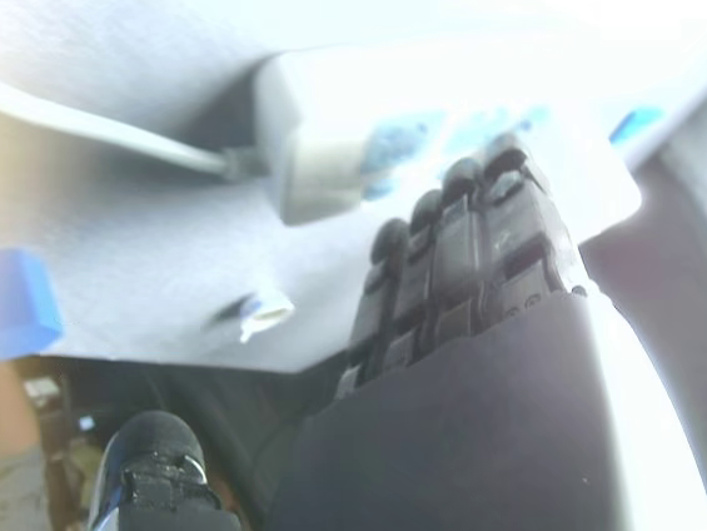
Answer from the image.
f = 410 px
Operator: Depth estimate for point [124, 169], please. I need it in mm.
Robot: 169 millimetres
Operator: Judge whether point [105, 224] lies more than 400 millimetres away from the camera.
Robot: No
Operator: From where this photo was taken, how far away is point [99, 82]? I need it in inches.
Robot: 5.2 inches
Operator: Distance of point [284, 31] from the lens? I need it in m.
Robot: 0.143 metres
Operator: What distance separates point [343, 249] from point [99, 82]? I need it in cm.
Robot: 23.9 centimetres
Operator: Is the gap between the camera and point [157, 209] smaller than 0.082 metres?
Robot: No
